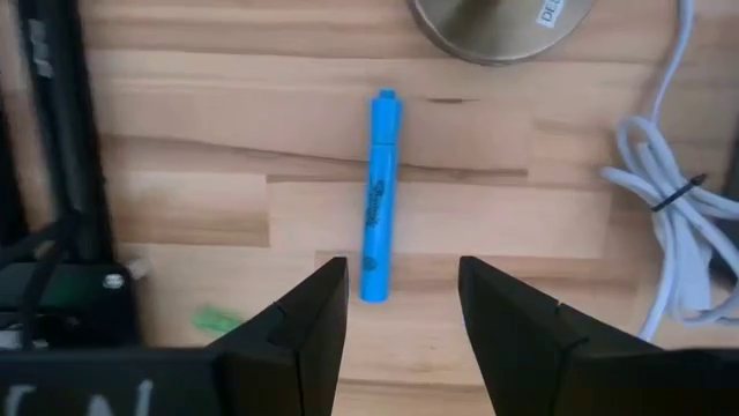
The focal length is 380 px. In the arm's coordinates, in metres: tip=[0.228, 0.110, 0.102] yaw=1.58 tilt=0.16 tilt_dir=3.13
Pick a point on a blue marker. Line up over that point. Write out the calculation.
Blue marker: pixel (379, 198)
Where the gripper would land: (390, 211)
Offset right in the picture ≈ -0.006 m
Offset up in the picture ≈ 0.008 m
Picture right, in the arm's axes = (cos(yaw), sin(yaw)) = (cos(1.58), sin(1.58)) = (-0.009, 1.000)
Picture up, in the arm's axes = (-sin(yaw), cos(yaw)) = (-1.000, -0.009)
Move = offset right · picture right + offset up · picture up = -0.006 · (-0.009, 1.000) + 0.008 · (-1.000, -0.009) = (-0.008, -0.006) m
Goal = tip + move = (0.228, 0.110) + (-0.008, -0.006) = (0.220, 0.104) m
Distance to move = √((-0.008)² + (-0.006)²) = 0.010 m
Already lined up (within 0.02 m)? 0.010 < 0.02, so yes
